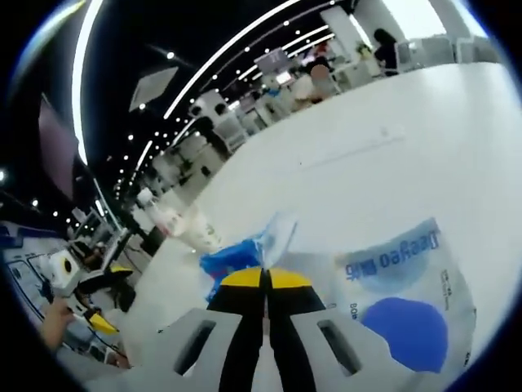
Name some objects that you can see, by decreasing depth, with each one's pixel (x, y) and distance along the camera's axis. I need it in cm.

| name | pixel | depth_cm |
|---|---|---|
| white chair | [266, 117] | 353.7 |
| white chair | [250, 120] | 327.6 |
| white chair | [229, 127] | 272.7 |
| computer monitor | [284, 77] | 262.0 |
| clear plastic bottle | [192, 227] | 26.3 |

